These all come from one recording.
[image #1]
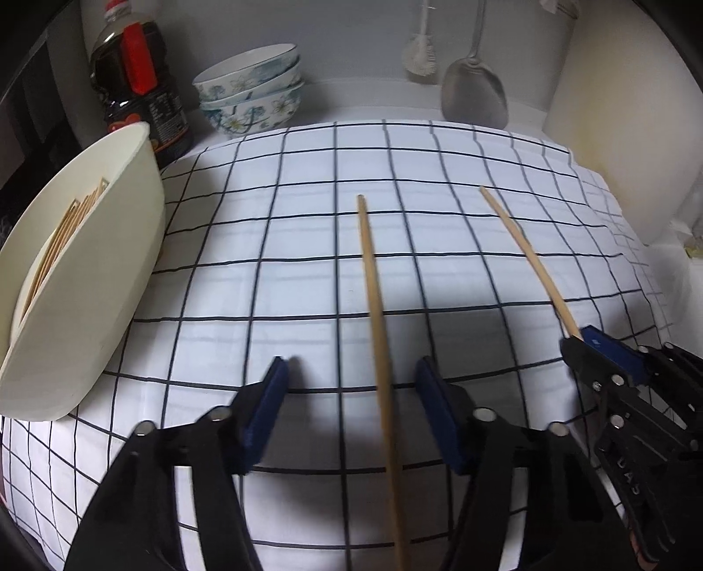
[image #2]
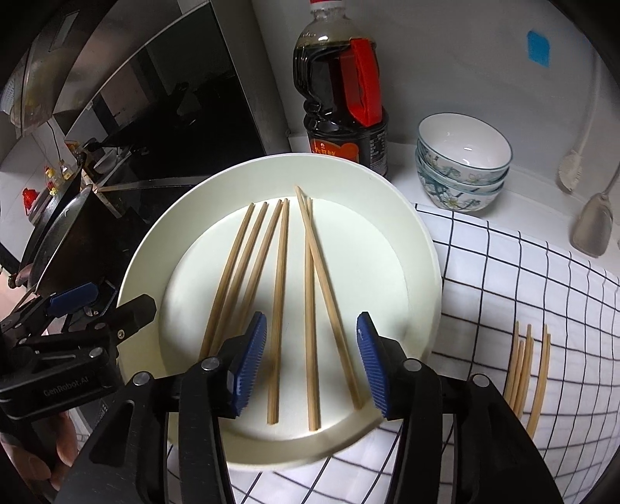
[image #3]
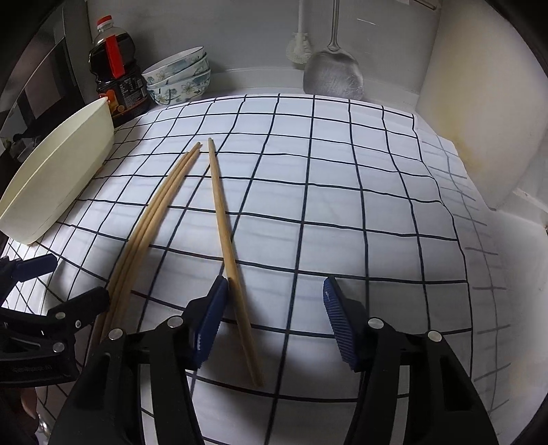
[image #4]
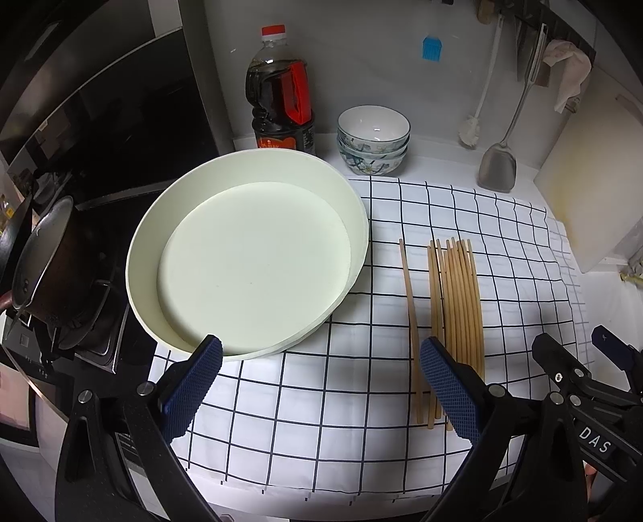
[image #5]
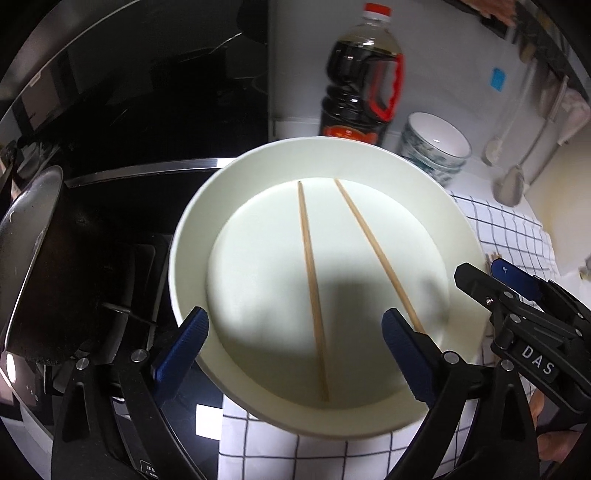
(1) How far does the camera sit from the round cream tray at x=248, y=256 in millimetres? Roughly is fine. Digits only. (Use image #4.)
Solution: 295
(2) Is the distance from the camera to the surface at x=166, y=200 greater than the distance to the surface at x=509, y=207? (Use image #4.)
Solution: nope
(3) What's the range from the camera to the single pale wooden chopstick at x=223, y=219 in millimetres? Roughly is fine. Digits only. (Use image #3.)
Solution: 152
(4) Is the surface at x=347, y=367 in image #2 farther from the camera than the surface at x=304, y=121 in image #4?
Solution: nope
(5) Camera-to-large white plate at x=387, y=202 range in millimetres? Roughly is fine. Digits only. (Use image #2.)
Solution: 199
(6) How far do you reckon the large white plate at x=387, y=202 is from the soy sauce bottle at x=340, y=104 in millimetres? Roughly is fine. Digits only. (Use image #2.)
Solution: 115
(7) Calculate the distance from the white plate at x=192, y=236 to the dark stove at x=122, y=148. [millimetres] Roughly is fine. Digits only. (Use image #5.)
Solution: 286
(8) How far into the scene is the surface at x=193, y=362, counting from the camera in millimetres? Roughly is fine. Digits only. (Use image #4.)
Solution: 81
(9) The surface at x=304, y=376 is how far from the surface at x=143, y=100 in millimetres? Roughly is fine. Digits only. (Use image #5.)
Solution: 392
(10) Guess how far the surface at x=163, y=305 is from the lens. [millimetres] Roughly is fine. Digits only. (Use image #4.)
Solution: 261
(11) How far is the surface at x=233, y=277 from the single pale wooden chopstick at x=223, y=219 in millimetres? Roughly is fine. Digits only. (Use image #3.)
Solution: 47
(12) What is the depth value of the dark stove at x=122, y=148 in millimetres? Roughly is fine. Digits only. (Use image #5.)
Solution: 282
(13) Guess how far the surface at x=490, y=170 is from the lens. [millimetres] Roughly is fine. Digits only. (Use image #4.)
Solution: 350
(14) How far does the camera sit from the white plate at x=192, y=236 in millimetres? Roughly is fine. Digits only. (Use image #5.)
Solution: 184
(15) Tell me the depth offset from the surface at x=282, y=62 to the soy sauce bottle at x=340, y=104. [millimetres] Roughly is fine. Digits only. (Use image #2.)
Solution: -46
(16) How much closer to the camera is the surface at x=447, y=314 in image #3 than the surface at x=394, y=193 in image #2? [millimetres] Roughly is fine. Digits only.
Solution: 81
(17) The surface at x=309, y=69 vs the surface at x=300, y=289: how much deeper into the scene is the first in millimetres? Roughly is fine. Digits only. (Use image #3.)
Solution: 110
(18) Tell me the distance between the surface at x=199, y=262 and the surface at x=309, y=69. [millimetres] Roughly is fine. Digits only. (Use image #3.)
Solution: 293
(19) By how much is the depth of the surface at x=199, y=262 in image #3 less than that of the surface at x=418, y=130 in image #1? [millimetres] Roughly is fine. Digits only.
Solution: 89
